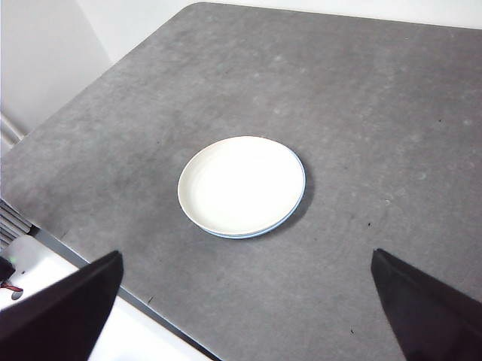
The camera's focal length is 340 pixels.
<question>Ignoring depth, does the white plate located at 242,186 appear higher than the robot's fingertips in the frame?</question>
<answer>yes</answer>
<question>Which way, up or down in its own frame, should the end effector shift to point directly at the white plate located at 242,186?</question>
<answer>down</answer>
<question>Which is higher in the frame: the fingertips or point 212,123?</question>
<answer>point 212,123</answer>
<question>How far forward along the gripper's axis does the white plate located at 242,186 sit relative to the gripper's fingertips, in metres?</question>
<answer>0.418 metres</answer>
